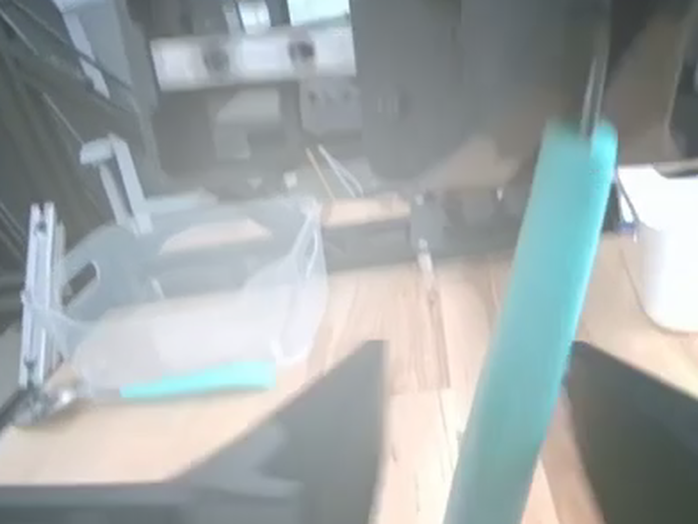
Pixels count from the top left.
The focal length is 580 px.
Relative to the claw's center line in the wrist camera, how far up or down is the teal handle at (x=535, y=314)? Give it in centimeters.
up 2.3
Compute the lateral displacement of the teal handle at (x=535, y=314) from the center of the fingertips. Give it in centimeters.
right 0.3
